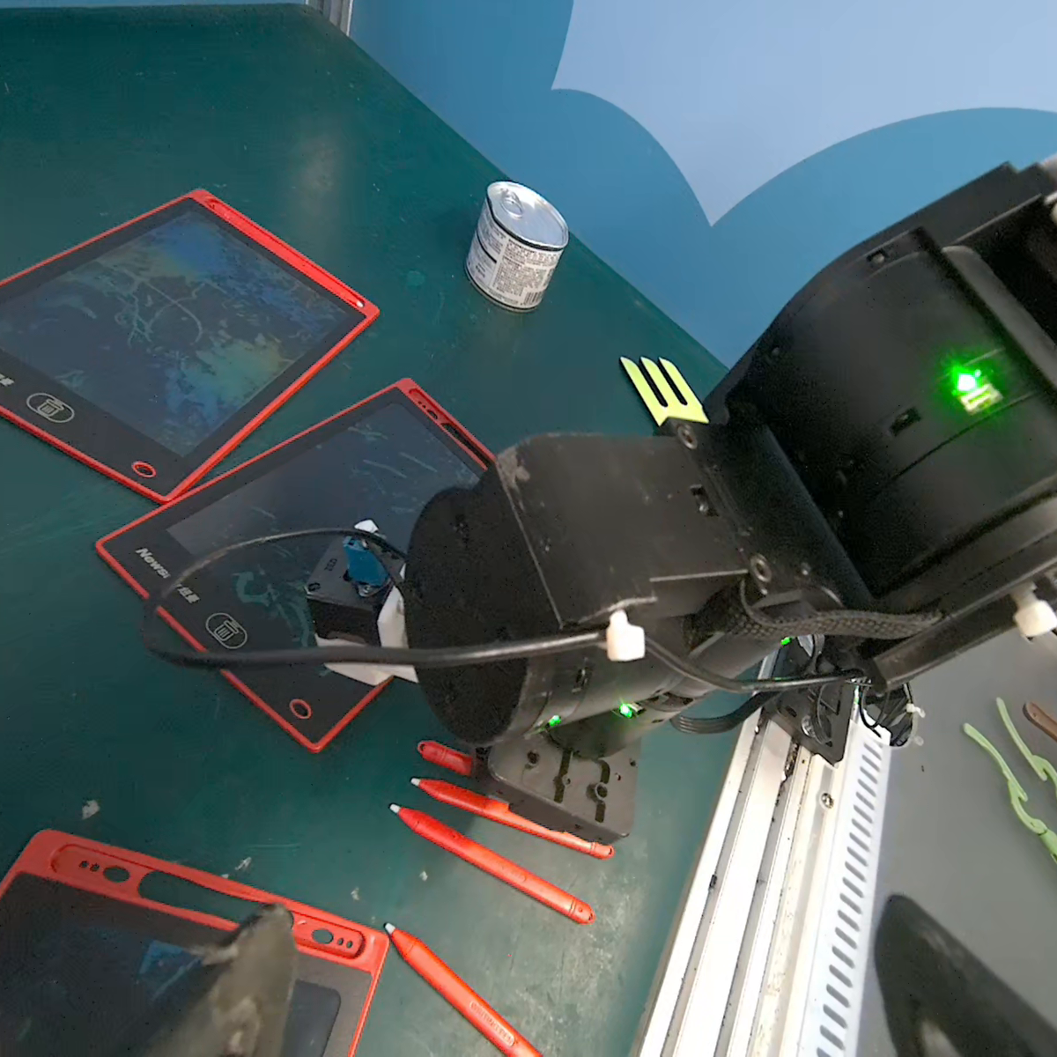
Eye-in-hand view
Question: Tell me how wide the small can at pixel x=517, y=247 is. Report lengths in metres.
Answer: Roughly 0.069 m

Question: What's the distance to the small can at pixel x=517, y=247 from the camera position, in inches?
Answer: Roughly 18.7 in

